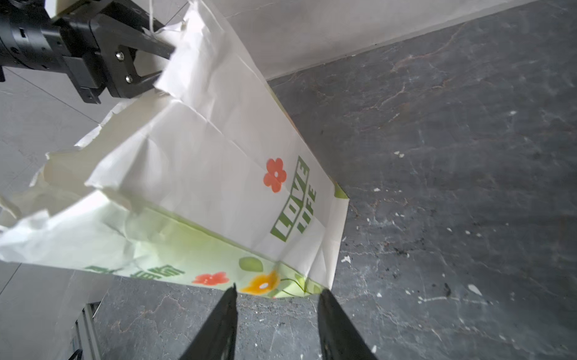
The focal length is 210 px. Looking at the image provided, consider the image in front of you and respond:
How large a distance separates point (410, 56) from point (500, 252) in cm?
28.2

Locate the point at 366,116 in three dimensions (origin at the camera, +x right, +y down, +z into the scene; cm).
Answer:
(12.1, -9.4, 33.1)

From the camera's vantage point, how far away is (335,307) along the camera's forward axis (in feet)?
0.25

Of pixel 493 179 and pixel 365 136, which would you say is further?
pixel 365 136

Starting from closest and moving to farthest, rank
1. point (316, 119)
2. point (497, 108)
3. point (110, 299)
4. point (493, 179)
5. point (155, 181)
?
1. point (155, 181)
2. point (493, 179)
3. point (497, 108)
4. point (316, 119)
5. point (110, 299)

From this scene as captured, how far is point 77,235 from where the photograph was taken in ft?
0.30

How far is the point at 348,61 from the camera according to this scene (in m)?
0.41

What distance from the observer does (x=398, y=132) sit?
0.29 metres

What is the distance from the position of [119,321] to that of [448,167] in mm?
666

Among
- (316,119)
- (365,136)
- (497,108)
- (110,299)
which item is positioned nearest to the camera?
(497,108)

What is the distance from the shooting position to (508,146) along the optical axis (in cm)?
22.0

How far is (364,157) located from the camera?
0.990 feet

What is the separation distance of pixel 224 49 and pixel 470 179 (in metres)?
0.26

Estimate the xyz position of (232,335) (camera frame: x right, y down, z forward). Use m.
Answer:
(-0.023, 0.059, 0.083)

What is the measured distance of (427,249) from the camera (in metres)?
0.22

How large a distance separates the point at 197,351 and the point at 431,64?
0.40 metres

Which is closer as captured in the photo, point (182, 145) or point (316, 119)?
point (182, 145)

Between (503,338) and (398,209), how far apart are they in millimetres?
120

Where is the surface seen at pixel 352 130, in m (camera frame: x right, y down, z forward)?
(0.100, -0.073, 0.333)

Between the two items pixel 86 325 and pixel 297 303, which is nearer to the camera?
pixel 297 303

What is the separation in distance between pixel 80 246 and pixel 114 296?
583 mm

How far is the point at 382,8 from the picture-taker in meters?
0.36

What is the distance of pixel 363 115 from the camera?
33.6 centimetres
